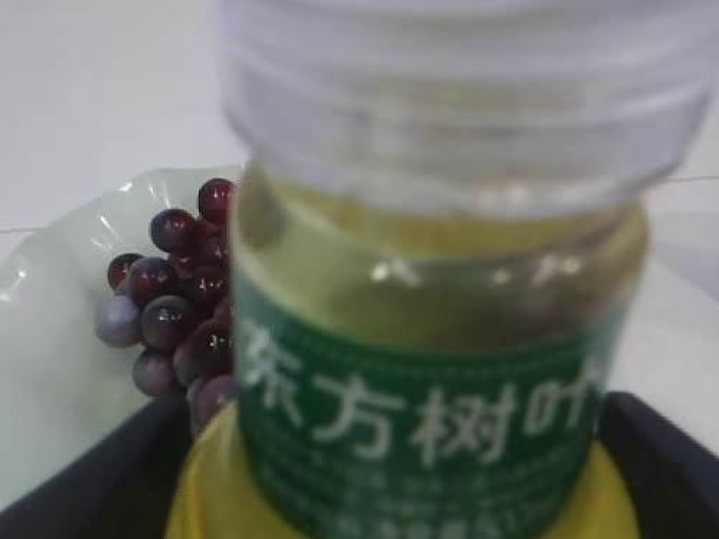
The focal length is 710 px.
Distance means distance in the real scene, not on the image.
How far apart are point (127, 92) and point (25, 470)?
36.4 cm

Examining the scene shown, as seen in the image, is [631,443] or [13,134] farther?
[13,134]

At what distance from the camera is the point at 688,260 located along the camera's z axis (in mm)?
384

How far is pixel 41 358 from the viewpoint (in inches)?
9.59

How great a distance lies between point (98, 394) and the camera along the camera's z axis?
257mm

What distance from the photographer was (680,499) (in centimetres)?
8.8

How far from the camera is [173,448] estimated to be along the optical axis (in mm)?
109

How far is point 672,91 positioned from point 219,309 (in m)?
0.47

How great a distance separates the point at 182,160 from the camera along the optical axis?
461 millimetres

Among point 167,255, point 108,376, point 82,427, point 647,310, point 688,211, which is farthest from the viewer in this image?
point 688,211

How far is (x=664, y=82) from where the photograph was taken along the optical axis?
581 millimetres

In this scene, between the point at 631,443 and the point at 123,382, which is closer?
the point at 631,443

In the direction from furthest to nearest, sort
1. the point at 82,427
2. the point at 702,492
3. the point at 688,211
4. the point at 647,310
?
the point at 688,211, the point at 647,310, the point at 82,427, the point at 702,492

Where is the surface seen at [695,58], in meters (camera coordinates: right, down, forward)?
(0.305, -0.192, 0.637)

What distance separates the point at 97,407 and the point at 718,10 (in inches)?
32.09

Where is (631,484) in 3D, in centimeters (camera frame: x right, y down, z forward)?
(3.9, 3.1, 10.2)

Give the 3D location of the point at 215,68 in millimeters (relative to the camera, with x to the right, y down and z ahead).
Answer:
(-122, -171, 604)

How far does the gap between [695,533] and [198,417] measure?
16.4 centimetres

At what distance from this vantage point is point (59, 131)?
488 millimetres

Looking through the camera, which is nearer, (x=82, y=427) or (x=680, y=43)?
(x=82, y=427)

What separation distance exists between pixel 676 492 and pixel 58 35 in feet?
2.27

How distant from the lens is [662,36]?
0.67 meters

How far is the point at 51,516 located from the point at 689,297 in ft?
1.11
